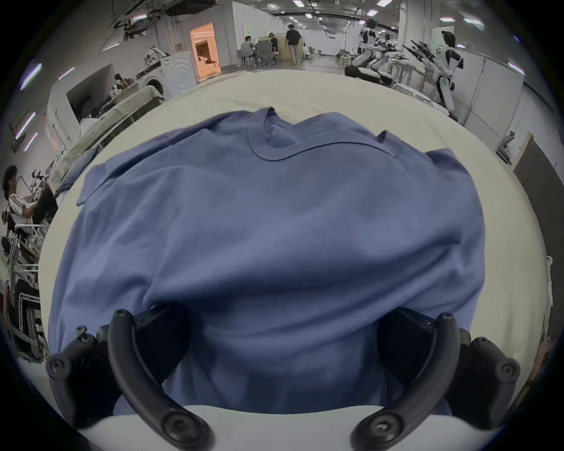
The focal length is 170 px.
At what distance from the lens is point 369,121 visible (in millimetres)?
199

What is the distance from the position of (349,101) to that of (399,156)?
161mm

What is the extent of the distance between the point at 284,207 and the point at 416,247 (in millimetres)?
134

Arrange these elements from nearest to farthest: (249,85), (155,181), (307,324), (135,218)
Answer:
(307,324), (135,218), (155,181), (249,85)

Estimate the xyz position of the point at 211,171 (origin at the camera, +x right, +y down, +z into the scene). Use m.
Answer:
(-0.088, -0.068, 0.189)

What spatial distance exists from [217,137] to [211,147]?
2.9 cm

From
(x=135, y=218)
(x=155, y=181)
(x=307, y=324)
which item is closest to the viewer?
(x=307, y=324)

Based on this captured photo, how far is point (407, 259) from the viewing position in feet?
0.401

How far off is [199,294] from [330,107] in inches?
12.30

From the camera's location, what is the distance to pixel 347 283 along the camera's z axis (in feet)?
0.406

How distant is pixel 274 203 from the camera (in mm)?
159

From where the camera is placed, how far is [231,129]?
0.229m

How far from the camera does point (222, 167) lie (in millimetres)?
192

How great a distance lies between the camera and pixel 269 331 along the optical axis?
112 millimetres

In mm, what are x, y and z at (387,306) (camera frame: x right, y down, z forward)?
(88, 67, 110)

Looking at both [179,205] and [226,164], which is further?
[226,164]

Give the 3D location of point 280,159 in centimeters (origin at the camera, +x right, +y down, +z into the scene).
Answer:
(-0.2, -8.1, 19.1)

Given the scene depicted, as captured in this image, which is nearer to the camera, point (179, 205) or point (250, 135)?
point (179, 205)

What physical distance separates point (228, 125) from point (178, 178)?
12.8cm

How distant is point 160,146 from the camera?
23.1 cm

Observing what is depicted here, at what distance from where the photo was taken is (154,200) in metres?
0.170

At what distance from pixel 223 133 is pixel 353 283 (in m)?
0.270
